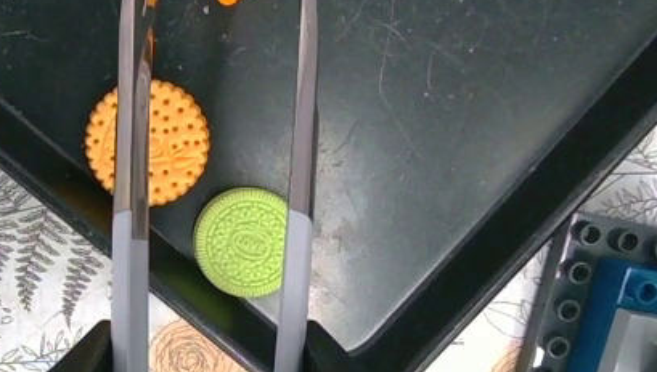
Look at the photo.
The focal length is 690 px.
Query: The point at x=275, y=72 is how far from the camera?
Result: Approx. 10.9 in.
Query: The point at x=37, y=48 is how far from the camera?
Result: Approx. 10.3 in.
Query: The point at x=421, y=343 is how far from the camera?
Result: Approx. 11.0 in.
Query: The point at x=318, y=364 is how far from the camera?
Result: Approx. 4.5 in.
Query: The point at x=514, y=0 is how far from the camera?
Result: Approx. 11.4 in.
